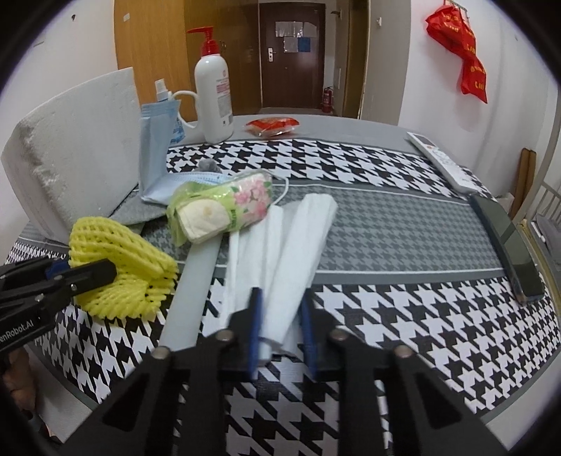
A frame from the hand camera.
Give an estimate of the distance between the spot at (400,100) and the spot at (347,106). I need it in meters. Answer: 1.536
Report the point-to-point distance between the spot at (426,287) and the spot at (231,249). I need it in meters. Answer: 0.149
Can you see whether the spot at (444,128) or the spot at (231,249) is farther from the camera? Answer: spot at (444,128)
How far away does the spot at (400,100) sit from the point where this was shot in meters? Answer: 0.913
